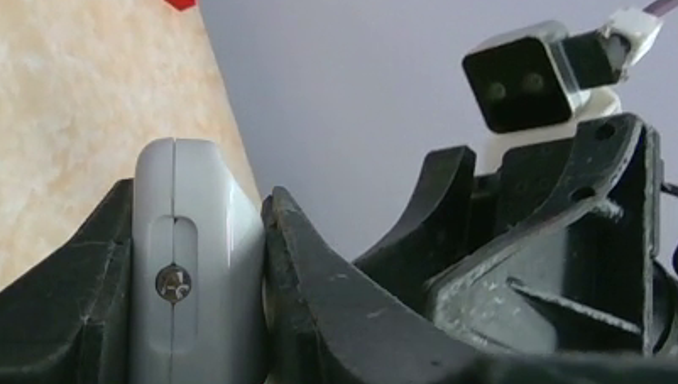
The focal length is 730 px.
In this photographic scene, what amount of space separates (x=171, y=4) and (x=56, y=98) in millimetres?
240

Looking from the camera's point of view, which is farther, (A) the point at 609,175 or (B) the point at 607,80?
(B) the point at 607,80

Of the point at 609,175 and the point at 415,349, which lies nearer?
the point at 415,349

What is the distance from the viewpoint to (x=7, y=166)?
43.7 centimetres

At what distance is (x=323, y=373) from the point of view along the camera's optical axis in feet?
0.240

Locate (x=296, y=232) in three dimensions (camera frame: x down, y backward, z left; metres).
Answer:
(0.006, -0.119, 0.007)

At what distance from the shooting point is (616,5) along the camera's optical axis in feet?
2.368

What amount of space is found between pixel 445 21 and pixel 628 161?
51.5cm

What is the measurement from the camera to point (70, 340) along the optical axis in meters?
0.073

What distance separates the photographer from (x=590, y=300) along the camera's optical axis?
0.881ft

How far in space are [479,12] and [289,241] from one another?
68.2cm

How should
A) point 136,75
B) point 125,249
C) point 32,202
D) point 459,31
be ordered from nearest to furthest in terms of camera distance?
1. point 125,249
2. point 32,202
3. point 136,75
4. point 459,31

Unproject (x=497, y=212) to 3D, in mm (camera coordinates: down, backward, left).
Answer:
(7, -310, -62)

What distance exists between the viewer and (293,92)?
82.3 centimetres

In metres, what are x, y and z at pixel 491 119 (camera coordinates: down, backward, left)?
(-0.034, -0.349, -0.068)

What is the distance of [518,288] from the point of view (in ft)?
0.784

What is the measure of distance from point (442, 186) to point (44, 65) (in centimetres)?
32.1

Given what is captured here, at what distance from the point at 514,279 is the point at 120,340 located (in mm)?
165

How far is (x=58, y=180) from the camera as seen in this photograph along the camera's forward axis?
48.1 cm

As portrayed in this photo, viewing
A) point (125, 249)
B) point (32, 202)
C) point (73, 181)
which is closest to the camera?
point (125, 249)

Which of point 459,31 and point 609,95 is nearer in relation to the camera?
point 609,95

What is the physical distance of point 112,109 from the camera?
565 millimetres

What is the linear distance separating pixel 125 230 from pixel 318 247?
0.099ft
